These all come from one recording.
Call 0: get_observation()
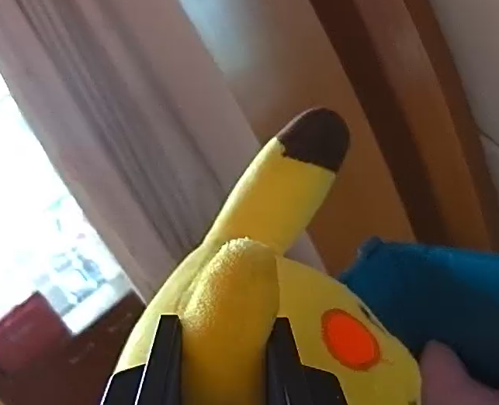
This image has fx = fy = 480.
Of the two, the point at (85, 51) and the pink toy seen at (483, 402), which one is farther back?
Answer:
point at (85, 51)
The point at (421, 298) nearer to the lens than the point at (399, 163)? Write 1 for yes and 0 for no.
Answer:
1
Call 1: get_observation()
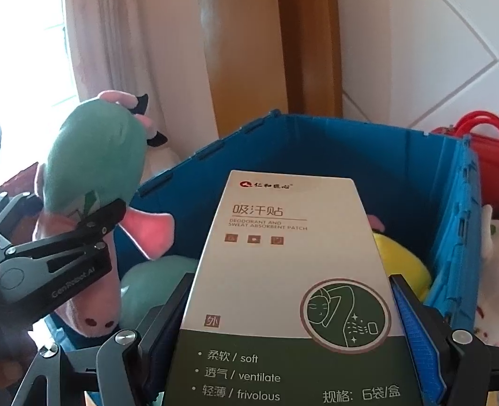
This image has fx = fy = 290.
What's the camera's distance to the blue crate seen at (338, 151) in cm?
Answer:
56.0
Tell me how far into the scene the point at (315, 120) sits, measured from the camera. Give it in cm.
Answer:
56.3
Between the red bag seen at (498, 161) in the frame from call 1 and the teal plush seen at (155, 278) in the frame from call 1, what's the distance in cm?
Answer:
68.9
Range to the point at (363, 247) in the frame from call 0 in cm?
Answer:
59.8
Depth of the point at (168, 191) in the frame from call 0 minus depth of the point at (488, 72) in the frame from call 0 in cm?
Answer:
82.7
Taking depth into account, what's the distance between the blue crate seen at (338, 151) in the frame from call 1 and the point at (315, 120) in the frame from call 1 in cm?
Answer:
8.1
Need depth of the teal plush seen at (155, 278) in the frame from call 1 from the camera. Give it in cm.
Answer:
29.3
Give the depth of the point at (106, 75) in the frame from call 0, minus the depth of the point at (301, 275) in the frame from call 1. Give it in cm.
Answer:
122.0
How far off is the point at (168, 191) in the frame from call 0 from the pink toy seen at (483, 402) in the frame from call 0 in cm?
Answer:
114.6
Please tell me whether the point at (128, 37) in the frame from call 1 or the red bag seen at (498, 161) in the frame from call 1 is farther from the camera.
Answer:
point at (128, 37) in the frame from call 1
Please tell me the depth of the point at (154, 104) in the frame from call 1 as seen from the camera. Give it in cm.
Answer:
137.2
